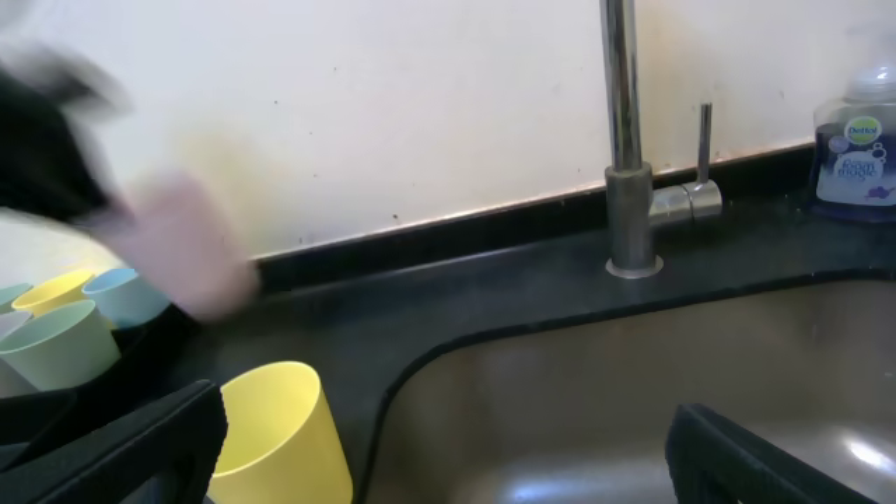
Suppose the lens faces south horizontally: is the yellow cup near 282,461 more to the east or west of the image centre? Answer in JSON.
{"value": "east"}
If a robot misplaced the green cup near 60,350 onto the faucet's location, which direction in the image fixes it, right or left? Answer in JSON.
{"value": "left"}
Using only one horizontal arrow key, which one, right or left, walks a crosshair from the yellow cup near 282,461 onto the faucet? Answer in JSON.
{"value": "right"}
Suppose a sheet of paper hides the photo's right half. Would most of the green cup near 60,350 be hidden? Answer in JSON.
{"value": "no"}
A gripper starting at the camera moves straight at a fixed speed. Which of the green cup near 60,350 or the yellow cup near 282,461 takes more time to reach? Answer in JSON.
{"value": "the green cup"}
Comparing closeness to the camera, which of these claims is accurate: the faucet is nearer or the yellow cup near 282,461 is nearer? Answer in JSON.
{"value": "the yellow cup is nearer"}
